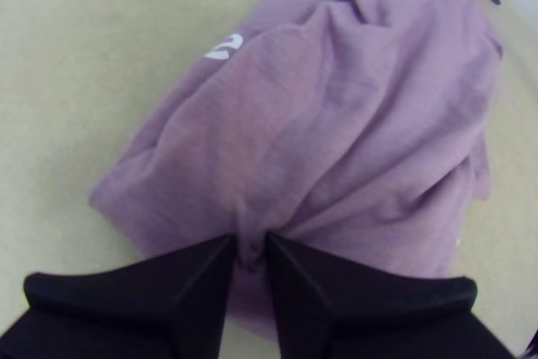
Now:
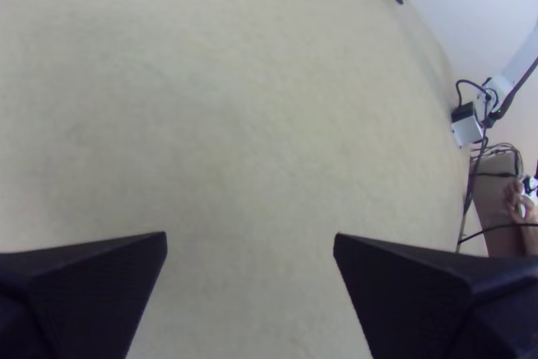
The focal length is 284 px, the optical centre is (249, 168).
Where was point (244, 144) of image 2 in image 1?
out of view
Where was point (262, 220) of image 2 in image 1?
out of view
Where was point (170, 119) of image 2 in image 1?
out of view
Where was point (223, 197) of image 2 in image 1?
out of view
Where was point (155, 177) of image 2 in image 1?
out of view
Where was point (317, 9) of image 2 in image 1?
hidden
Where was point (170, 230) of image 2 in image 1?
out of view
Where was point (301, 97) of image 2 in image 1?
out of view
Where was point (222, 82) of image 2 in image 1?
out of view
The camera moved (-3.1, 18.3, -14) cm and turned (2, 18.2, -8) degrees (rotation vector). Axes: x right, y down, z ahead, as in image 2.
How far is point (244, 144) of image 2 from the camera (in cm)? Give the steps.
In image 1: out of view, so can't triangulate
Estimated depth ≈ 21.5 cm
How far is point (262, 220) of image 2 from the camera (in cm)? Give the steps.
In image 1: out of view, so can't triangulate
Estimated depth ≈ 20.7 cm
